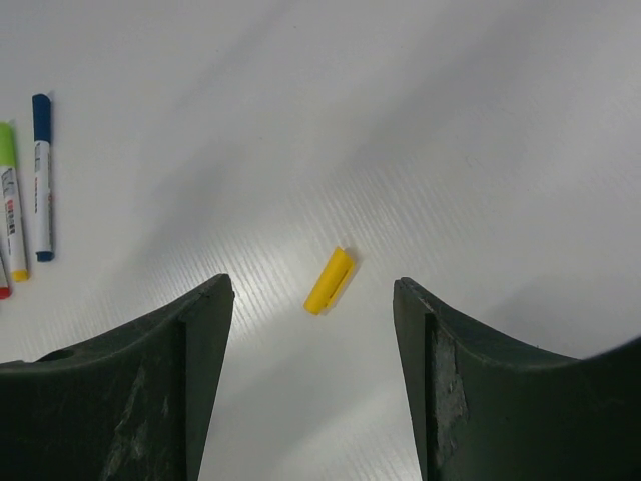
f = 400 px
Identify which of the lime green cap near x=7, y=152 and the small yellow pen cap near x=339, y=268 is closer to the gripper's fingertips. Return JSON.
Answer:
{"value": "small yellow pen cap"}
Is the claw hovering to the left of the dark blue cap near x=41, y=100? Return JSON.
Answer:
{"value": false}
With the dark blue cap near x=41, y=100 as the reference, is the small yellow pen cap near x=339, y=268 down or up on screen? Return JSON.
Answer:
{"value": "down"}
